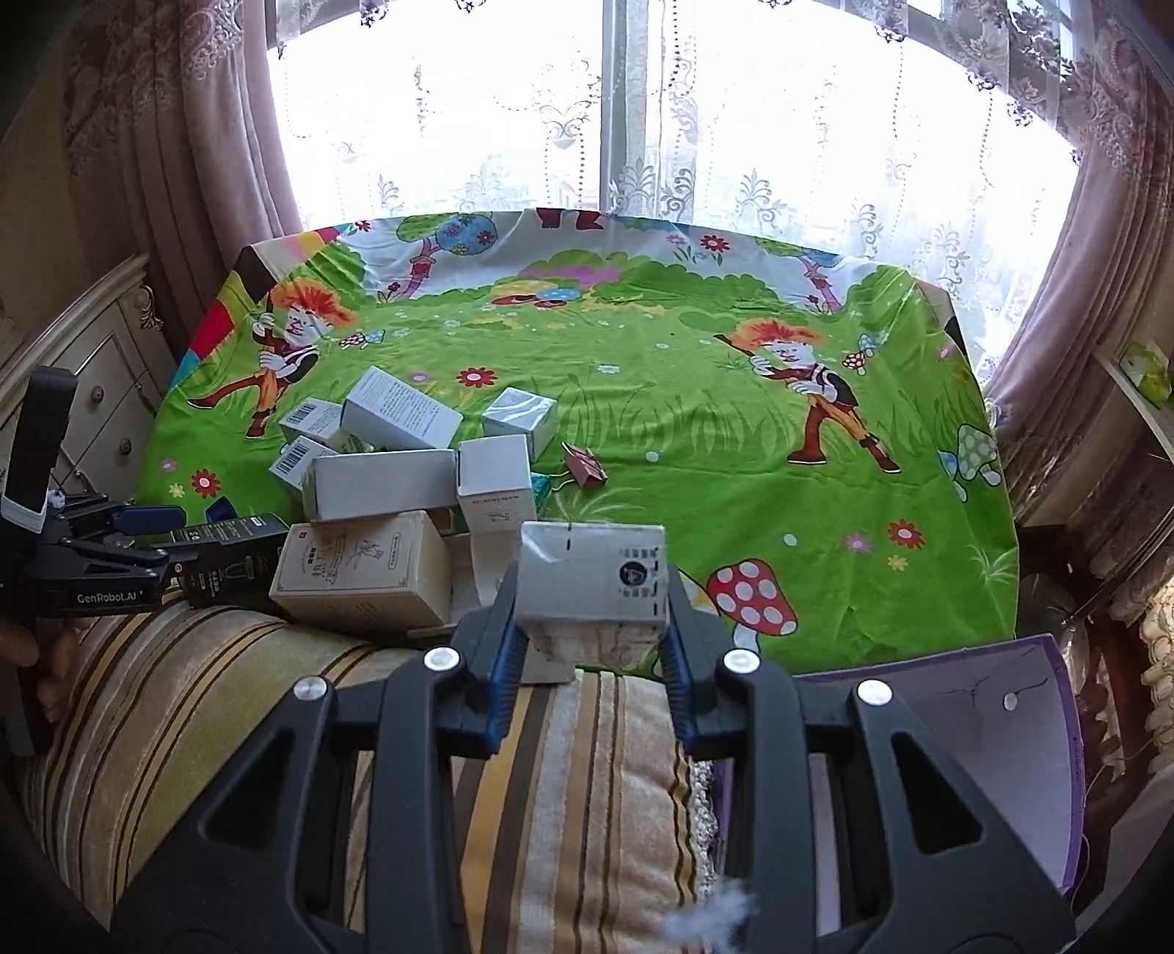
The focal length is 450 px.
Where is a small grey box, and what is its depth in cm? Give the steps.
Pixel: (591, 580)
Endpoints: (516, 594), (667, 599)
Span in the image = sqrt((667 - 516)**2 + (599 - 594)**2) = 151 px
Physical span ~ 3.2 cm
Depth = focal length * physical span / span in the image = 450 * 3.2 / 151 = 9.5 cm
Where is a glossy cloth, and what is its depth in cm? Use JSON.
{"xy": [661, 410], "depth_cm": 38.5}
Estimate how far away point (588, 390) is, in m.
0.403
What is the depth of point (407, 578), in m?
0.203
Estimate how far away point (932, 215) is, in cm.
56.0
